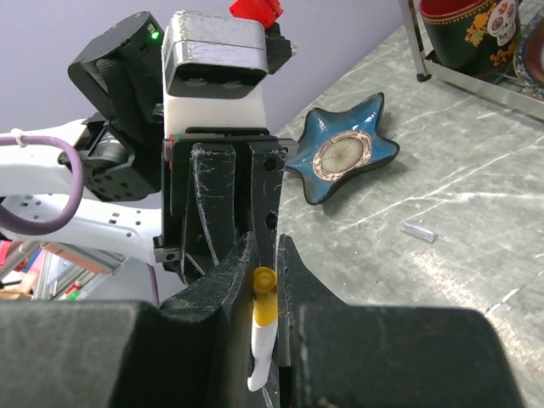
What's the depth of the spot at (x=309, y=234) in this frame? about 0.499 meters
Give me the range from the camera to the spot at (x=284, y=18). about 0.620 meters
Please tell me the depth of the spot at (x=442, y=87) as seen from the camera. about 0.522 meters
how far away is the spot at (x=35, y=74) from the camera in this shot about 0.531 meters
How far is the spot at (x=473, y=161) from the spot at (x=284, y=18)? about 0.425 meters
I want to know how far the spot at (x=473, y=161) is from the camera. about 0.422 meters
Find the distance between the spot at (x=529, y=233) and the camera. about 0.342 meters
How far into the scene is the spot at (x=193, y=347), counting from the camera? about 0.045 meters
